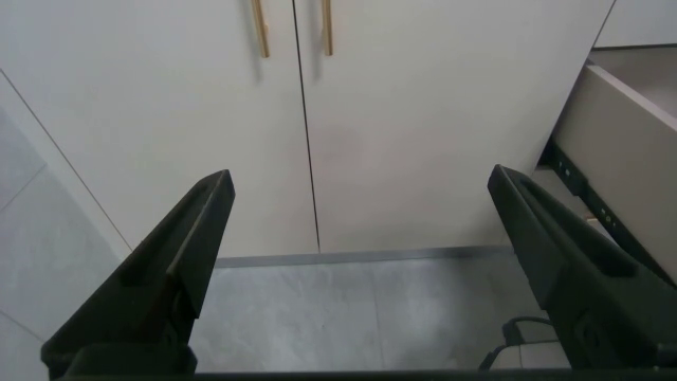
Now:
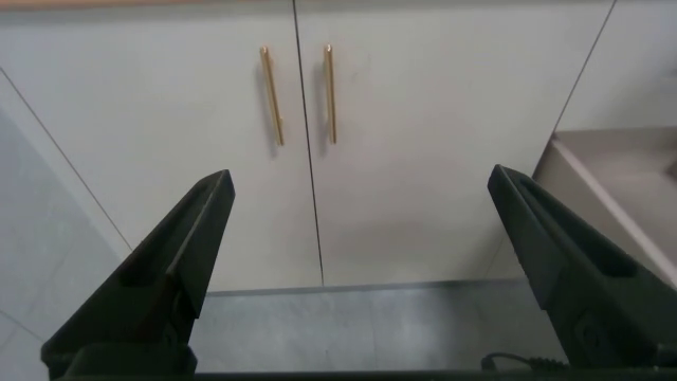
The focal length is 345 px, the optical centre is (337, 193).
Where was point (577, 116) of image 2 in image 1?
[618, 27]
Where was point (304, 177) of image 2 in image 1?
[294, 108]
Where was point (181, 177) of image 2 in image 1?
[150, 107]
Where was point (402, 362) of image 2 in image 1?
[408, 337]
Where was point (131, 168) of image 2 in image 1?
[90, 95]
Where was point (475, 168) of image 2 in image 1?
[495, 99]
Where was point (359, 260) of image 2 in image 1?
[359, 220]
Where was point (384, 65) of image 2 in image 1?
out of view
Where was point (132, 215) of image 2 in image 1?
[97, 159]
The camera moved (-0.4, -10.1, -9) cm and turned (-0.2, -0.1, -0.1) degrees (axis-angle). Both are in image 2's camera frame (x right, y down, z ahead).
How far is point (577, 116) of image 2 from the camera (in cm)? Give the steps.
In image 1: (618, 27)
Lens distortion: small
Corrected for the turn = (618, 27) rotated by (0.2, 0.1, 0.1) degrees = (620, 26)
Disparity in y = 26 - 116 = -90 px
Pixels from centre = 26 - 193 = -167 px
Depth = (focal length * move down - pixels from centre * move ahead) / disparity = (345 * (-10.1) - (-167) * (-9)) / (-90) = (-3484.5 - 1503) / (-90) = -4987.5 / (-90) = 55.4 cm
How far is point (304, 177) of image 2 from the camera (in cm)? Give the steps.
In image 1: (294, 108)
Lens distortion: small
Corrected for the turn = (294, 108) rotated by (0.2, 0.1, 0.1) degrees = (295, 107)
Disparity in y = 107 - 177 = -70 px
Pixels from centre = 107 - 193 = -86 px
Depth = (focal length * move down - pixels from centre * move ahead) / disparity = (345 * (-10.1) - (-86) * (-9)) / (-70) = (-3484.5 - 774) / (-70) = -4258.5 / (-70) = 60.8 cm
